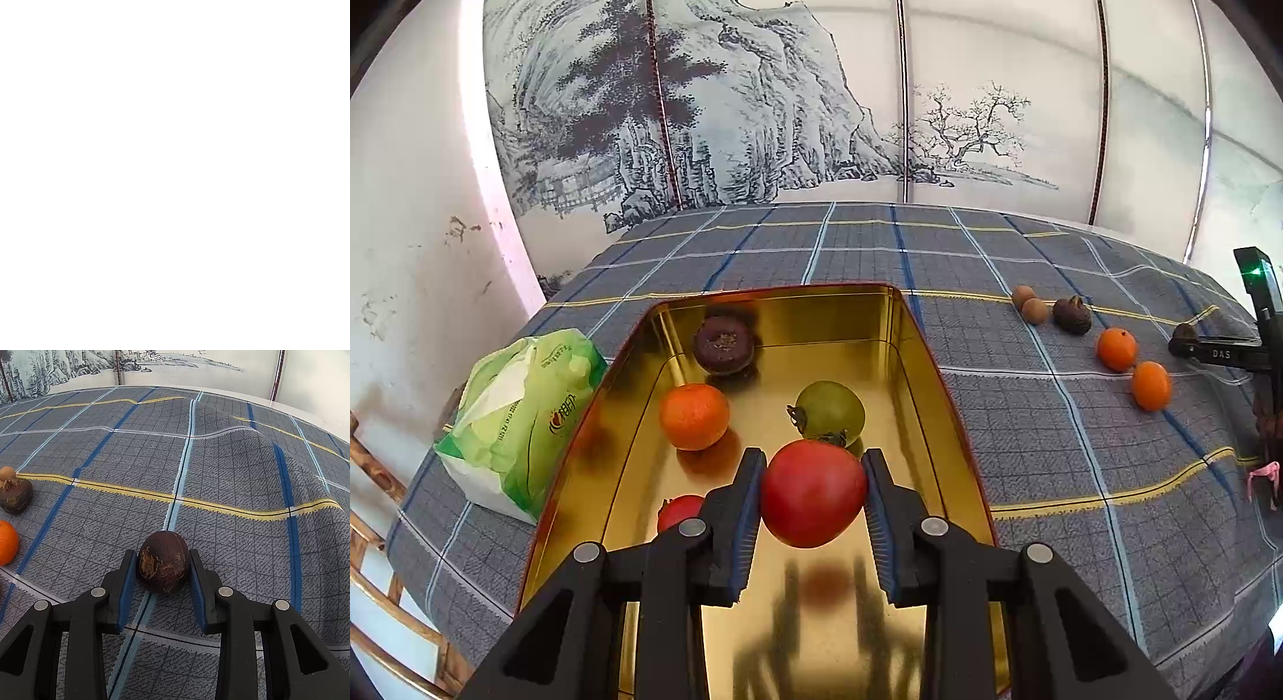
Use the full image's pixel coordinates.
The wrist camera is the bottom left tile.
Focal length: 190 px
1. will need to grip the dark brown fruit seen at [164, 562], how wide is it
I'd estimate 2.9 cm.
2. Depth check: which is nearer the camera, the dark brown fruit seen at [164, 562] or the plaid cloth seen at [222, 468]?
The dark brown fruit is nearer the lens.
